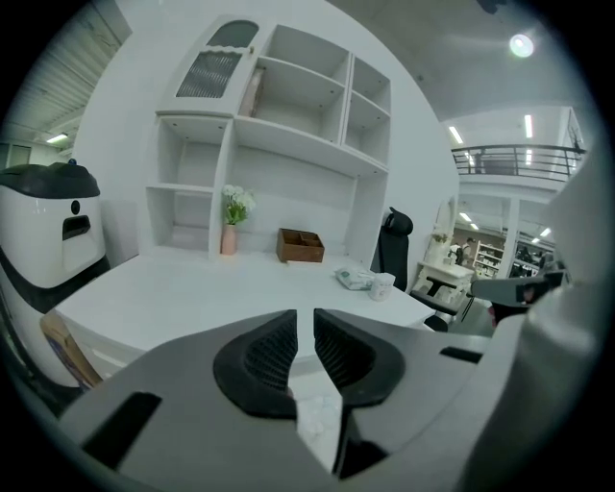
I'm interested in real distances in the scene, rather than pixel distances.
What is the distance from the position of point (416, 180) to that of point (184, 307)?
5.209ft

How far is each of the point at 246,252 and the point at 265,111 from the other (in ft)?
2.287

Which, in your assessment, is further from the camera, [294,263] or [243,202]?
[294,263]

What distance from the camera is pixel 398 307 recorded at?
38.6 centimetres

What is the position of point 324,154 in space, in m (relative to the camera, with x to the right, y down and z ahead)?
(0.077, -0.394, 0.571)

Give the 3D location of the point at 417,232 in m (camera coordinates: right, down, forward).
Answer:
(1.053, -0.114, 1.178)

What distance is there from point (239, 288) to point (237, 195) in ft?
1.049

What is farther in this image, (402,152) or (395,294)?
(402,152)

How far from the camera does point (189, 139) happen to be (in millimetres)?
447

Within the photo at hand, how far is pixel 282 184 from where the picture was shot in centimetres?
68.3

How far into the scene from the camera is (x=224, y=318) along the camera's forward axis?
9.25 inches

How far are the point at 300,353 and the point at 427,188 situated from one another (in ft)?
5.387

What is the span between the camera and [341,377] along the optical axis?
0.069m

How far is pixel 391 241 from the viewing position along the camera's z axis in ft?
2.909

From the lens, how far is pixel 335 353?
0.077 meters

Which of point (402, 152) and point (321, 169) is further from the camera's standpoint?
point (402, 152)

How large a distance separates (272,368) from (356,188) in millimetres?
910

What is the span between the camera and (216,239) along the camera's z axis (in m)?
0.483

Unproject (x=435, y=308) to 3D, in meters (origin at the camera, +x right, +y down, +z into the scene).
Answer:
(0.557, 0.281, 0.470)

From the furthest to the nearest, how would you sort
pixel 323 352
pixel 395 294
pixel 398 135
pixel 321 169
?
pixel 398 135 → pixel 321 169 → pixel 395 294 → pixel 323 352

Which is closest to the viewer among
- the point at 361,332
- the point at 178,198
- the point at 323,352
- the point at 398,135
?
the point at 361,332

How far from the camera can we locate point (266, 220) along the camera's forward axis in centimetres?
70.1

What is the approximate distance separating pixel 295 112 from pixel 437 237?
163.9 cm
